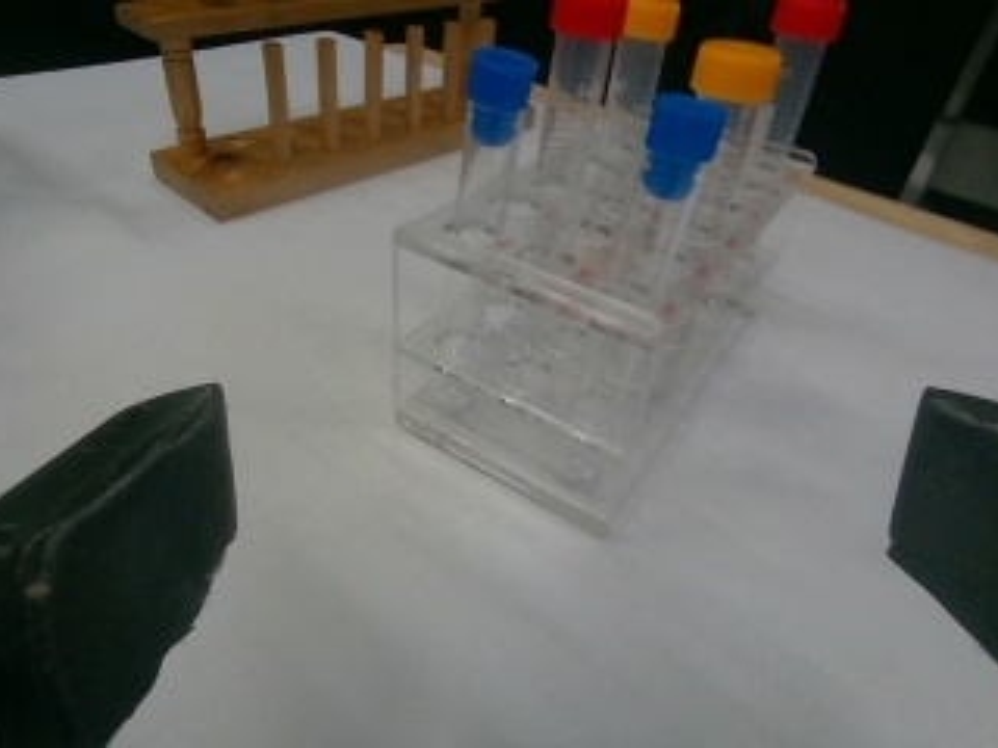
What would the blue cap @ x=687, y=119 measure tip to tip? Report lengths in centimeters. 2.1 cm.
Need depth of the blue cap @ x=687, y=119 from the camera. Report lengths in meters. 0.140 m.
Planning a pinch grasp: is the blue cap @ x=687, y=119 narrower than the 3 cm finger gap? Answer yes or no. Yes.
